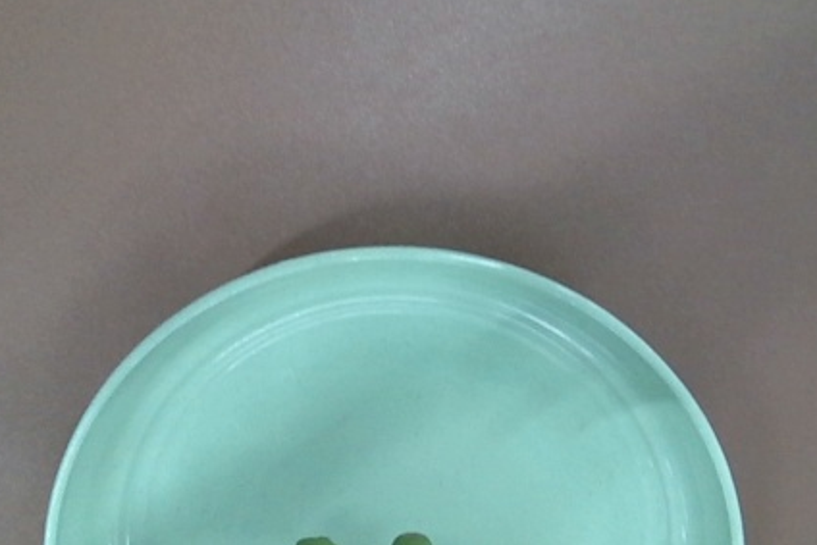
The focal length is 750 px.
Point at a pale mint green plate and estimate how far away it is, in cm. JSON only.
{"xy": [361, 397], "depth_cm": 22.0}
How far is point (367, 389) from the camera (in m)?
0.220
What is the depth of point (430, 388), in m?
0.220
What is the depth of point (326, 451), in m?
0.224
